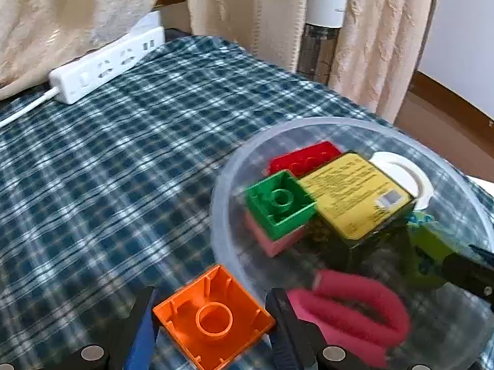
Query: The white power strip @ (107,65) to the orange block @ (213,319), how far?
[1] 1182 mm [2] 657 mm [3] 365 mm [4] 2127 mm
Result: [3] 365 mm
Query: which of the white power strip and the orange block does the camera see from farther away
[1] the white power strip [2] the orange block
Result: [1] the white power strip
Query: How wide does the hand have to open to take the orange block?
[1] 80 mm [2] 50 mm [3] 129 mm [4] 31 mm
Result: [4] 31 mm
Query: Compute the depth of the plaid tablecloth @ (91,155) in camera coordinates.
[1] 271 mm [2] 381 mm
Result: [1] 271 mm
